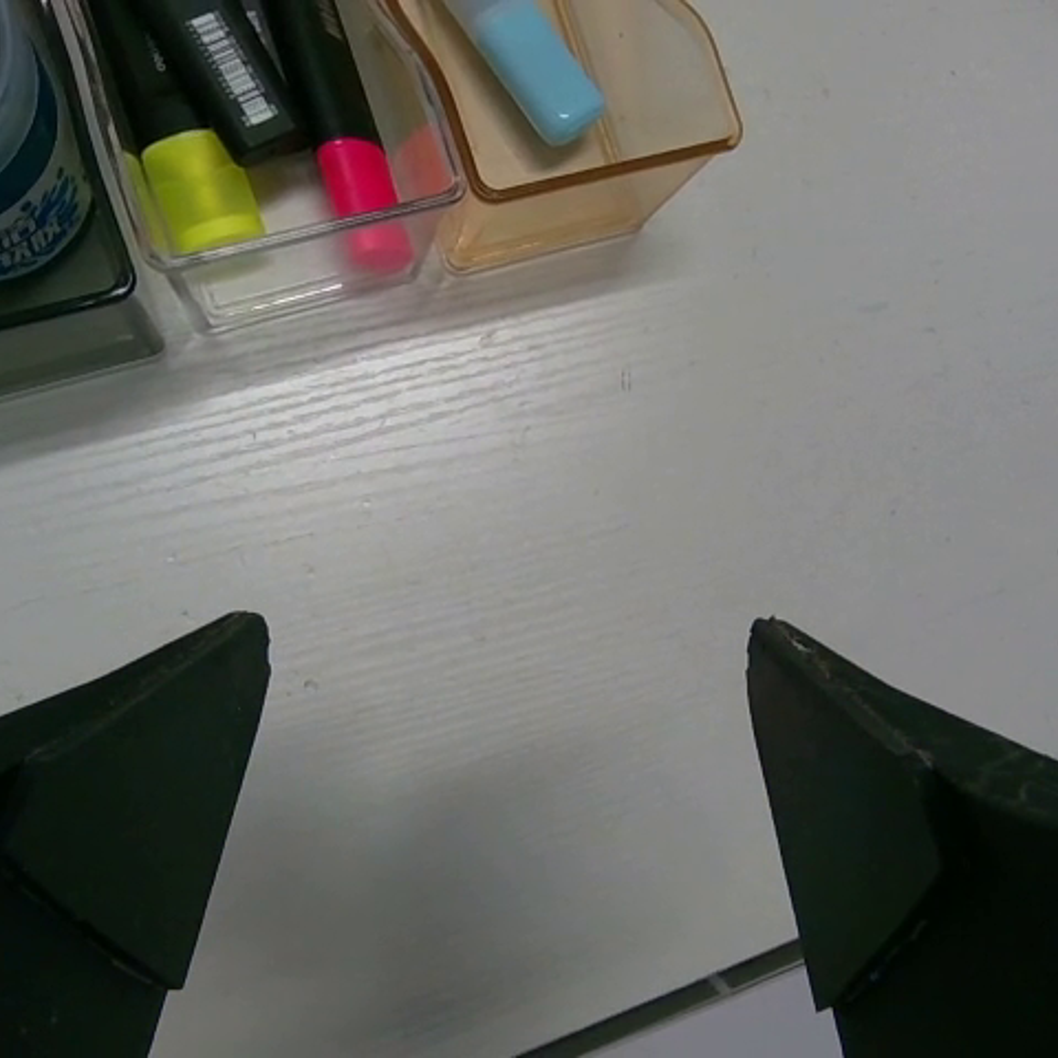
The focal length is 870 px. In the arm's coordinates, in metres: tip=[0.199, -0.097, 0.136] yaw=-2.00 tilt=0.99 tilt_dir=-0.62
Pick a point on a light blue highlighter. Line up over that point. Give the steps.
Light blue highlighter: at (519, 42)
Where the gripper would land: (410, 621)
Offset right in the picture ≈ 0.028 m
Offset up in the picture ≈ 0.181 m
Picture right, in the arm's axes = (cos(yaw), sin(yaw)) = (cos(-2.00), sin(-2.00)) = (-0.416, -0.909)
Picture up, in the arm's axes = (-sin(yaw), cos(yaw)) = (0.909, -0.416)
Move = offset right × picture right + offset up × picture up = 0.028 × (-0.416, -0.909) + 0.181 × (0.909, -0.416) = (0.153, -0.101) m
New position = tip + move = (0.199, -0.097) + (0.153, -0.101) = (0.352, -0.198) m
Length of the move = √(0.153² + (-0.101)²) = 0.183 m
Lined up already (within 0.02 m)? 0.183 ≥ 0.02, so no
